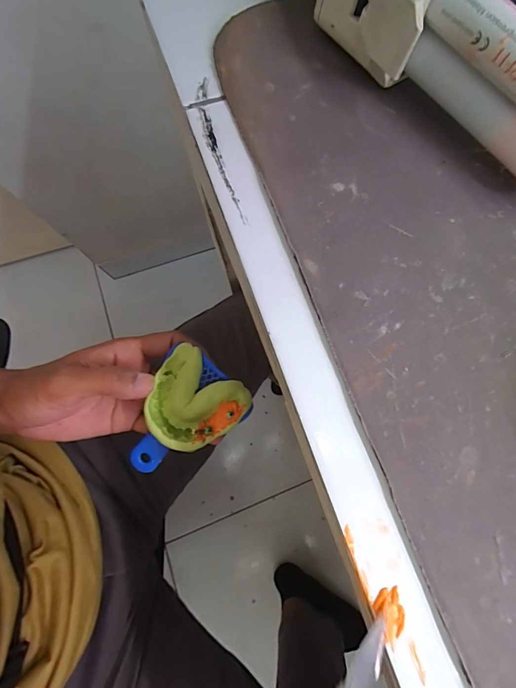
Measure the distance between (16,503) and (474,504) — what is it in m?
0.397

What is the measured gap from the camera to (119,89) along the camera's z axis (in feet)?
1.389

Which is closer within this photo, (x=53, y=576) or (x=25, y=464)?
(x=53, y=576)

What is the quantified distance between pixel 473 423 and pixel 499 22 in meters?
0.160

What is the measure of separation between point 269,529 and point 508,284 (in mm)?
856

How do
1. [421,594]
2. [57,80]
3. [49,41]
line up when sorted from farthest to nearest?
[57,80]
[49,41]
[421,594]

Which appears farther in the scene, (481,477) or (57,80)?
(57,80)

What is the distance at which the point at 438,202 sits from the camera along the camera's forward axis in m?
0.158

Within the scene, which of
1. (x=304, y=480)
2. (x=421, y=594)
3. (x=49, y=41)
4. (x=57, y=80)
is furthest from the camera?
(x=304, y=480)

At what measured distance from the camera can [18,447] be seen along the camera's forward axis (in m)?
0.402

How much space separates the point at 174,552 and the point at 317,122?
36.73 inches

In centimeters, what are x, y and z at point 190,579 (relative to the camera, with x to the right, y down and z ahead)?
(-13.1, 49.1, 86.3)

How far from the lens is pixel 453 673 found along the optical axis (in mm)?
136

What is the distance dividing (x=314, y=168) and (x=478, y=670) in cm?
20.7

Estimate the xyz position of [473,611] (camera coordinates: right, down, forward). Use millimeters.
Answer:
(80, 94, 136)

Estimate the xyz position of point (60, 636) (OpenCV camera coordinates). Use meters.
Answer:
(-0.157, 0.233, 0.345)

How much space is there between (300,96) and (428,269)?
0.370 feet

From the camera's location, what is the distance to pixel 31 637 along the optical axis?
0.341 meters

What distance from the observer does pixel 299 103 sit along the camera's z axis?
169mm

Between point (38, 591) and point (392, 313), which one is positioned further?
point (38, 591)

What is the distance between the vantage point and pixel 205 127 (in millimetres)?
170

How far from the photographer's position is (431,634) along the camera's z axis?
0.138 m

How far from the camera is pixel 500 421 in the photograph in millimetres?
144
